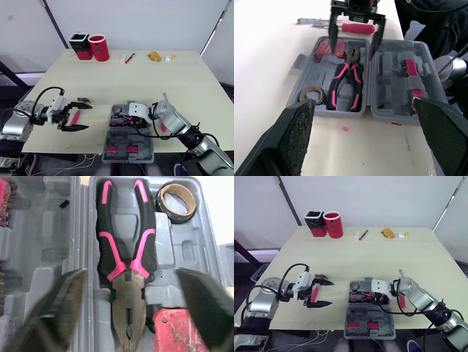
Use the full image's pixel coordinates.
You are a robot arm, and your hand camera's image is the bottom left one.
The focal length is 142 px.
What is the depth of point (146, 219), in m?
0.128
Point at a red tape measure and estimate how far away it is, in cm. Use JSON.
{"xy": [177, 331], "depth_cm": 10.7}
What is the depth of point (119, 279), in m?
0.115
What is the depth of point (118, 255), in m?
0.118
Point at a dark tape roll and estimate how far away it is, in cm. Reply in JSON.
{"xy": [179, 217], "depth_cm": 14.2}
